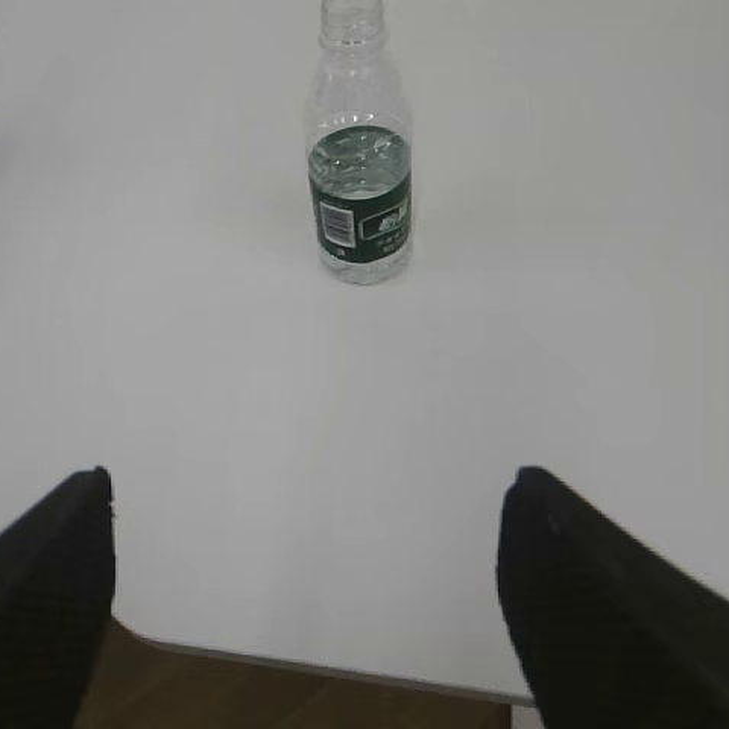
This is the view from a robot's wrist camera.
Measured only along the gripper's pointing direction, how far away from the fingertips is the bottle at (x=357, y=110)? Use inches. Looks like 11.7 in.
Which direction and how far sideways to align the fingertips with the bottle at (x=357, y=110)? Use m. 0.034 m right to line up with the bottle at (x=357, y=110).
